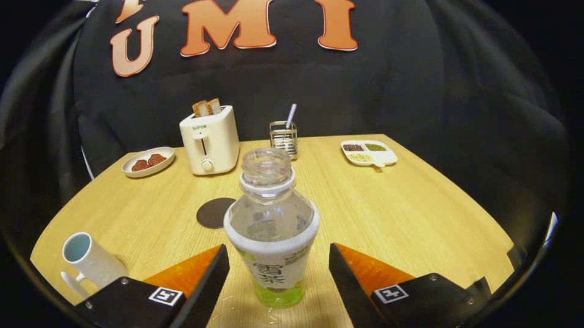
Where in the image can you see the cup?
(87, 259)

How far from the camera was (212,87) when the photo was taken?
60.8 centimetres

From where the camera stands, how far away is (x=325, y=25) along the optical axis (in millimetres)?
506

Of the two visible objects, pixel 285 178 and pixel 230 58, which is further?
pixel 230 58

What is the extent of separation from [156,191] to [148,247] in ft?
0.661

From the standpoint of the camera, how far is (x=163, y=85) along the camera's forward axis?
0.590 m

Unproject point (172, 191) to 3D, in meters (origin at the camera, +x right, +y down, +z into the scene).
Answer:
(-0.259, 0.069, 0.376)

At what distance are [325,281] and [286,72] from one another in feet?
2.111

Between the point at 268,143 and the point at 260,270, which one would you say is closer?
the point at 260,270

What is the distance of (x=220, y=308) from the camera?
15.2cm

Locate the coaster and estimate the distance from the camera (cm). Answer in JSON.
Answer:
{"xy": [212, 212], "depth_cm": 30.4}

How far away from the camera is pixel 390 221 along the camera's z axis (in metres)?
0.280

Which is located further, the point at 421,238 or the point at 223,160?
the point at 223,160

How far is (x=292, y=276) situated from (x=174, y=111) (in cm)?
76.5

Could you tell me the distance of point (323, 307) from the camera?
0.157 meters

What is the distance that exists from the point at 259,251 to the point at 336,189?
291 millimetres

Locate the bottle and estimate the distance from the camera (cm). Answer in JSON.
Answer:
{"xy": [271, 226], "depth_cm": 10.2}

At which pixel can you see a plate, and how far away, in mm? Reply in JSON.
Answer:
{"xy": [148, 161], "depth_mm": 544}

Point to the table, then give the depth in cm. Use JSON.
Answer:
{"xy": [401, 214], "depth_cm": 29.4}

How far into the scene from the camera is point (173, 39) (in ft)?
1.617

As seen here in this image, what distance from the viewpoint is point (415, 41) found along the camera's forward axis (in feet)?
1.717

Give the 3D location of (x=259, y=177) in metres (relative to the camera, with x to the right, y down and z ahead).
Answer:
(-0.016, 0.007, 0.098)

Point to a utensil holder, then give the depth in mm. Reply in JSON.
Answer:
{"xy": [285, 138], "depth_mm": 532}
